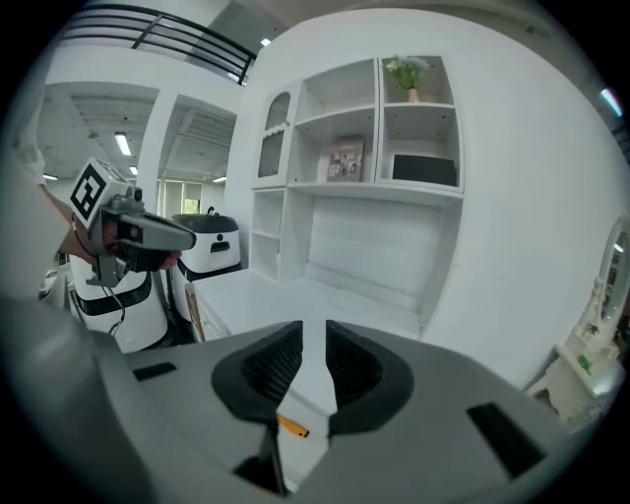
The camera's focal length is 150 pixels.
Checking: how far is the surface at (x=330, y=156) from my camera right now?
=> 68.7 centimeters.
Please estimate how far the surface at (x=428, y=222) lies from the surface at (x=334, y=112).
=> 62.6 centimeters.
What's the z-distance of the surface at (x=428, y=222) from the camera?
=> 55.7 centimeters.
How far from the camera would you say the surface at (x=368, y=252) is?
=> 72.8 centimeters.
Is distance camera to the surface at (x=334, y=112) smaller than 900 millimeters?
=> Yes.
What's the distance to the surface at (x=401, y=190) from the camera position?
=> 42.7 centimeters.
